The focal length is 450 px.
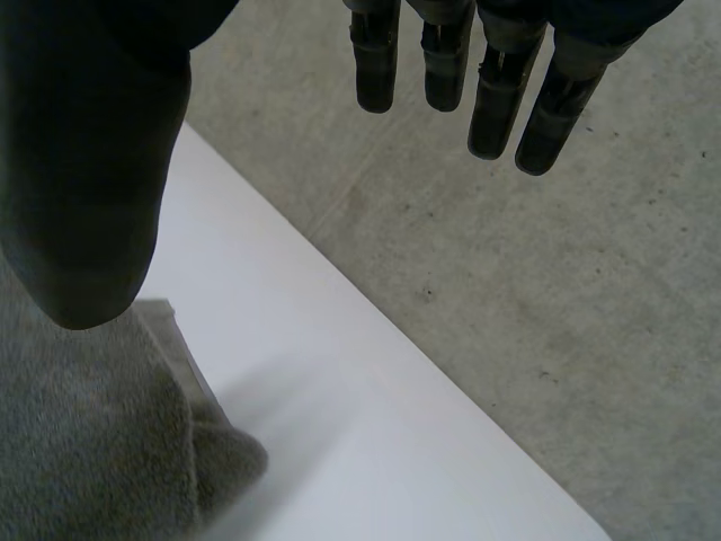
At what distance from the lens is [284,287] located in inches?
22.68

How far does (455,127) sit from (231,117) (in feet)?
1.29

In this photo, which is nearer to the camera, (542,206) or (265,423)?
(265,423)

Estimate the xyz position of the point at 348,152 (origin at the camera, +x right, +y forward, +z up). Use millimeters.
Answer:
(-12, 706, 181)

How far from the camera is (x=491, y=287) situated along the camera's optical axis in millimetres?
652

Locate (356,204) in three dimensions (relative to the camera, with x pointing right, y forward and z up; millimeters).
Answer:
(0, 712, 99)

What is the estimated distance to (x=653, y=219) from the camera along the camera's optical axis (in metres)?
0.56

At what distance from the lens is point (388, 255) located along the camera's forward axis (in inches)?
27.73

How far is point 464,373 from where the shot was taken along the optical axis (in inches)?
26.87

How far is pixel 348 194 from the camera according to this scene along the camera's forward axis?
0.71 meters

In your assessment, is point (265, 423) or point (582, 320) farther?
point (582, 320)

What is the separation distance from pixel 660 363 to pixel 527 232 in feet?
0.80

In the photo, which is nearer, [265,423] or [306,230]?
[265,423]

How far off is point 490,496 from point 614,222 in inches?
15.05

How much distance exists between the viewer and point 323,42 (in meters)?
0.70

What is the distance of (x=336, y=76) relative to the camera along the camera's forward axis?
697 millimetres

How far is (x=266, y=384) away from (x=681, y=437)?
55.3cm

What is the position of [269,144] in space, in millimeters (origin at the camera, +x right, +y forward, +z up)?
(-148, 757, 208)

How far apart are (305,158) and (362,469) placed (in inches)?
19.32

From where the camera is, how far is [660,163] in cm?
55.4

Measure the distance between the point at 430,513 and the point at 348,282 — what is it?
0.36 meters
